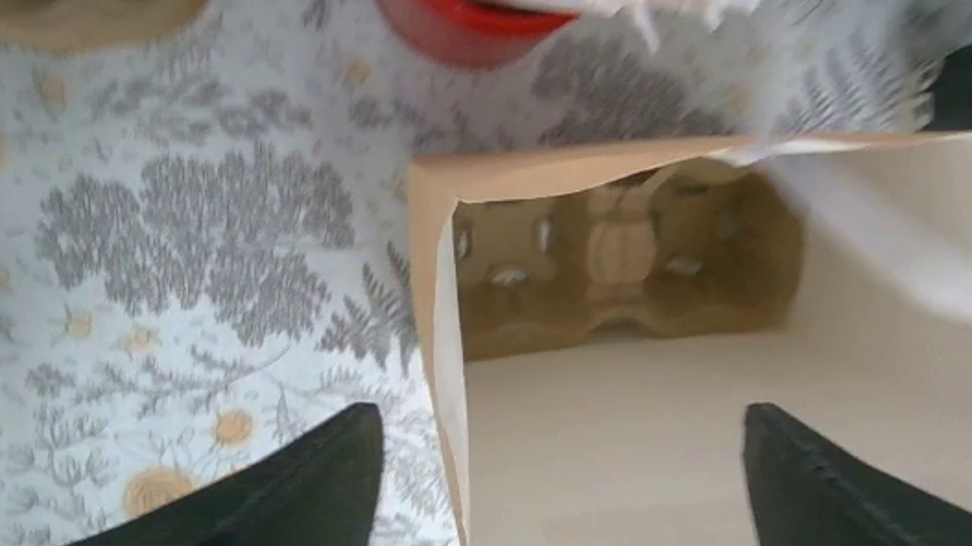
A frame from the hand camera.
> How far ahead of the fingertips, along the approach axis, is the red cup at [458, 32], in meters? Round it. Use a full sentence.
The approach-axis offset between the TCP and the red cup at [458, 32] is 0.21m.
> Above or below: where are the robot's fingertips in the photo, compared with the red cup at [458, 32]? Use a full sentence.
In the photo, the robot's fingertips are below the red cup at [458, 32].
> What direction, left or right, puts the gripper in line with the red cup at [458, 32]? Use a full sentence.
The red cup at [458, 32] lies to the gripper's left.
